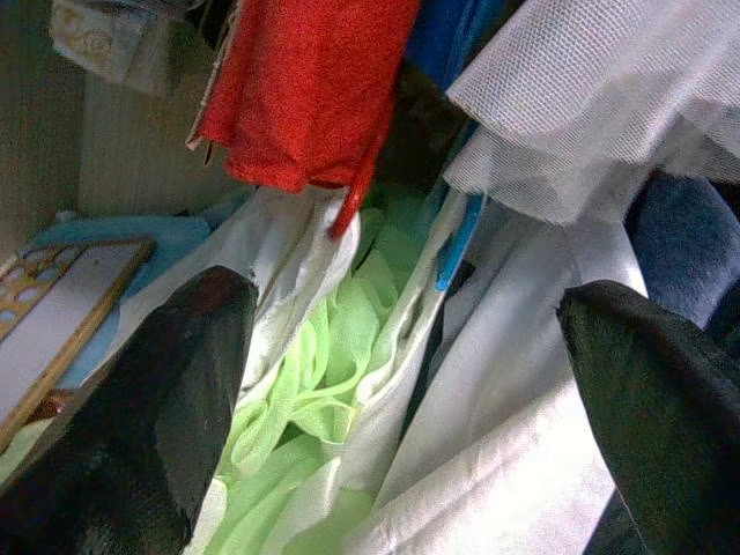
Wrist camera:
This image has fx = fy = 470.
1. Report the depth value at pixel [23, 365].
0.489 m
2. Report the depth value at pixel [331, 476].
0.290 m
3. Report the depth value at pixel [642, 530].
0.076 m
4. Report the depth value at pixel [135, 64].
0.404 m
5. Report the depth value at pixel [39, 319].
0.540 m
6. Report the depth value at pixel [493, 370].
0.249 m
7. Estimate how far from the lens pixel [542, 295] is.
0.244 m
8. Tell me the distance between pixel [493, 370] and pixel [39, 319].
0.538 m
